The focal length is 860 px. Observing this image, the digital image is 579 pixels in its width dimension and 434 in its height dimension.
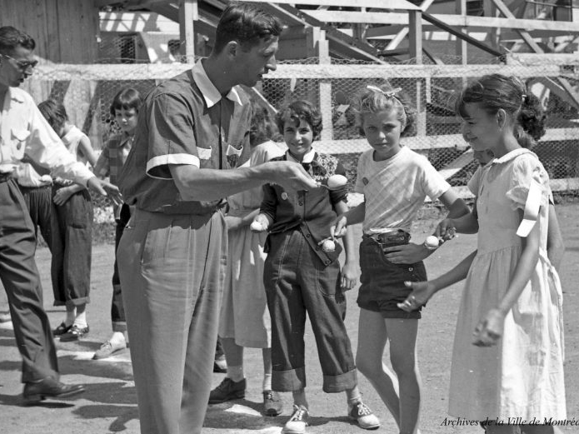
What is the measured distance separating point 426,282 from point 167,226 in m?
1.08

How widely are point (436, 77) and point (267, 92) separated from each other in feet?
7.99

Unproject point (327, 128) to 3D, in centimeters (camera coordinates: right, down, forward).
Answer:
(51, -118, 1150)

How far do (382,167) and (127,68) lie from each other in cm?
666

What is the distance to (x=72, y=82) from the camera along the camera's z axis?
34.9 feet

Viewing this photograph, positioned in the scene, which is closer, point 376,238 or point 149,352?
point 149,352

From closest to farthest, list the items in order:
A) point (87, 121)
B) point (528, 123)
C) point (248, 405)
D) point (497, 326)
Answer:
point (497, 326) < point (528, 123) < point (248, 405) < point (87, 121)

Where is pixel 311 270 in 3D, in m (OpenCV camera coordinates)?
(0.12, 0.28, 4.59)

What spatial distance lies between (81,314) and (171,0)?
284 inches

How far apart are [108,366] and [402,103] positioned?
2.93 m

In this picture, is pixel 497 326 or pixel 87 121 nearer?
pixel 497 326

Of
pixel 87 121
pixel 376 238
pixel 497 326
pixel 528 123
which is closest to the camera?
pixel 497 326

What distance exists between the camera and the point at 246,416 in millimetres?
4852

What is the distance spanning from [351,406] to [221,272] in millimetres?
1484

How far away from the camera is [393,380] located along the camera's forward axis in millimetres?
4289

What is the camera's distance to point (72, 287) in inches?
264

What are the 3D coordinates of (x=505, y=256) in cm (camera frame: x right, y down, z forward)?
(84, 15, 332)

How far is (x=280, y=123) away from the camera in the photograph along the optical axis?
4797 mm

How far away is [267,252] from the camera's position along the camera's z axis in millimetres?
4805

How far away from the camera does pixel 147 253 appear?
3.33 m

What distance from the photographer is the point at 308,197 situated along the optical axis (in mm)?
4668

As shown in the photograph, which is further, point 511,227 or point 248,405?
point 248,405

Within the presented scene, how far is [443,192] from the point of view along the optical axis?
4187mm
